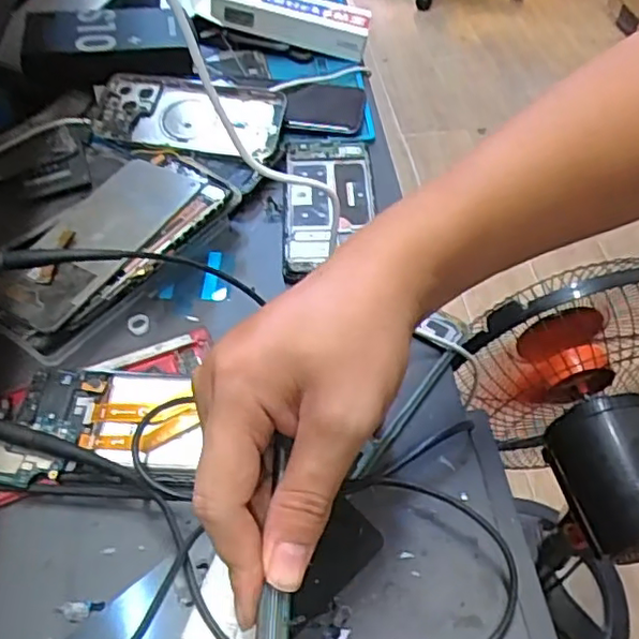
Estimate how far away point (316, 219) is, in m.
0.525
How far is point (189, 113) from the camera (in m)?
0.583
